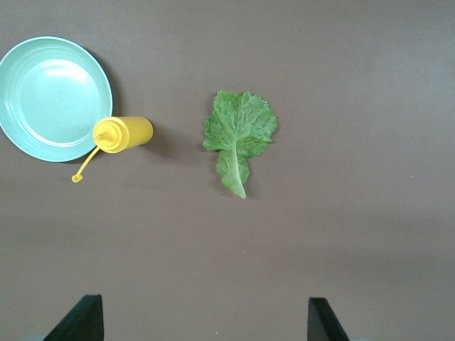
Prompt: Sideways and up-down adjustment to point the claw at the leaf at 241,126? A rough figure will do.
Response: 29 mm to the right, 96 mm up.

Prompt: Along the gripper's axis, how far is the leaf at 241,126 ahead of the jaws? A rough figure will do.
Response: 421 mm.

